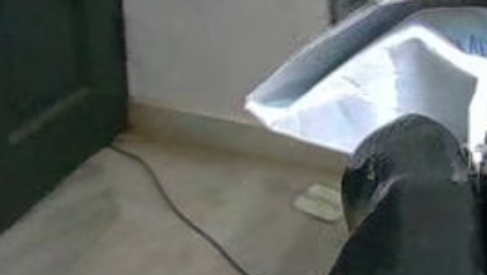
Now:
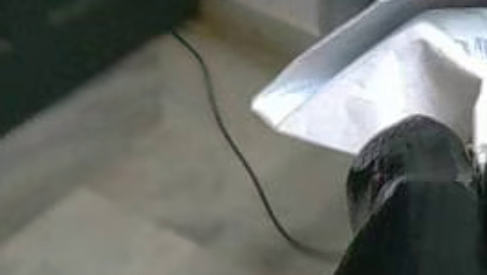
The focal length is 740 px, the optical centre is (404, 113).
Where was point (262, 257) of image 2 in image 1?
out of view
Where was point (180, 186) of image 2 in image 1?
[153, 262]
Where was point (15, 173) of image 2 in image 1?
out of view
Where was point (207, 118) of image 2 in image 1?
[160, 207]
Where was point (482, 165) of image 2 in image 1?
moved
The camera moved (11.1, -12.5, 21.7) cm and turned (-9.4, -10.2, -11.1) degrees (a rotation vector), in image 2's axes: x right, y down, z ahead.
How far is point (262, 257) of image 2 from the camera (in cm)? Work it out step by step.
Same point in image 1: out of view, so can't triangulate
Estimated depth ≈ 97.9 cm
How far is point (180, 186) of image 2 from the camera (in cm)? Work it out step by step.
Same point in image 1: (153, 262)
Lens distortion: small
Without the rotation = (153, 262) rotated by (9.4, 10.2, 11.1) degrees = (284, 100)
Parallax in x = 284 - 180 = 104 px
Pixels from centre = 284 - 404 = -120 px
Depth = (focal length · move right - pixels from centre · move ahead) / parallax = (740 · 11.1 - (-120) · 21.7) / 104 = (8214 - (-2604)) / 104 = 10818 / 104 = 104.0 cm
